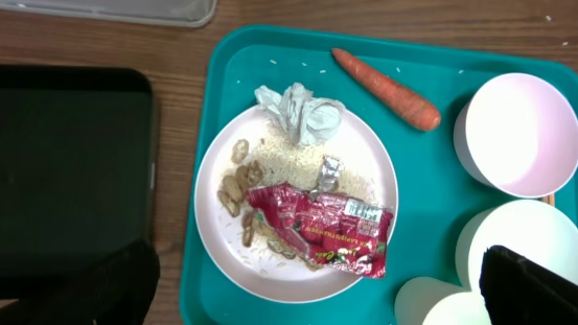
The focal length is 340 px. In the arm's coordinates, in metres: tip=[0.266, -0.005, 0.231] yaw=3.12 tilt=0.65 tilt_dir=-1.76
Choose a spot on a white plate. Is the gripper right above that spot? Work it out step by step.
White plate: at (279, 279)
Spot straight below the gripper: (288, 219)
Error right in the image ≈ -0.005 m
Error up in the image ≈ -0.055 m
Image right, in the arm's axes = (cos(yaw), sin(yaw)) = (cos(3.12), sin(3.12)) = (-1.000, 0.022)
Image up, in the arm's axes = (-sin(yaw), cos(yaw)) = (-0.022, -1.000)
Move = error right × image right + error up × image up = -0.005 × (-1.000, 0.022) + (-0.055) × (-0.022, -1.000) = (0.006, 0.055) m
Target = tip + move = (0.266, -0.005) + (0.006, 0.055) = (0.272, 0.050) m
Distance to move = √(0.006² + 0.055²) = 0.055 m
Lined up (within 0.02 m)? 0.055 ≥ 0.02, so no
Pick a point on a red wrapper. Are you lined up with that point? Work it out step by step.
Red wrapper: at (332, 227)
Spot straight below the gripper: (288, 219)
Error right in the image ≈ 0.039 m
Error up in the image ≈ -0.006 m
Image right, in the arm's axes = (cos(yaw), sin(yaw)) = (cos(3.12), sin(3.12)) = (-1.000, 0.022)
Image up, in the arm's axes = (-sin(yaw), cos(yaw)) = (-0.022, -1.000)
Move = error right × image right + error up × image up = 0.039 × (-1.000, 0.022) + (-0.006) × (-0.022, -1.000) = (-0.039, 0.007) m
Target = tip + move = (0.266, -0.005) + (-0.039, 0.007) = (0.227, 0.002) m
Distance to move = √((-0.039)² + 0.007²) = 0.040 m
Lined up (within 0.02 m)? 0.040 ≥ 0.02, so no
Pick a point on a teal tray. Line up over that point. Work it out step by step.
Teal tray: at (443, 198)
Spot straight below the gripper: (288, 219)
Error right in the image ≈ 0.160 m
Error up in the image ≈ 0.020 m
Image right, in the arm's axes = (cos(yaw), sin(yaw)) = (cos(3.12), sin(3.12)) = (-1.000, 0.022)
Image up, in the arm's axes = (-sin(yaw), cos(yaw)) = (-0.022, -1.000)
Move = error right × image right + error up × image up = 0.160 × (-1.000, 0.022) + 0.020 × (-0.022, -1.000) = (-0.160, -0.016) m
Target = tip + move = (0.266, -0.005) + (-0.160, -0.016) = (0.106, -0.021) m
Distance to move = √((-0.160)² + (-0.016)²) = 0.161 m
Already lined up (within 0.02 m)? 0.161 ≥ 0.02, so no
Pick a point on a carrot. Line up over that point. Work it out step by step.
Carrot: at (414, 109)
Spot straight below the gripper: (288, 219)
Error right in the image ≈ 0.119 m
Error up in the image ≈ 0.105 m
Image right, in the arm's axes = (cos(yaw), sin(yaw)) = (cos(3.12), sin(3.12)) = (-1.000, 0.022)
Image up, in the arm's axes = (-sin(yaw), cos(yaw)) = (-0.022, -1.000)
Move = error right × image right + error up × image up = 0.119 × (-1.000, 0.022) + 0.105 × (-0.022, -1.000) = (-0.121, -0.102) m
Target = tip + move = (0.266, -0.005) + (-0.121, -0.102) = (0.145, -0.107) m
Distance to move = √((-0.121)² + (-0.102)²) = 0.158 m
Already lined up (within 0.02 m)? 0.158 ≥ 0.02, so no
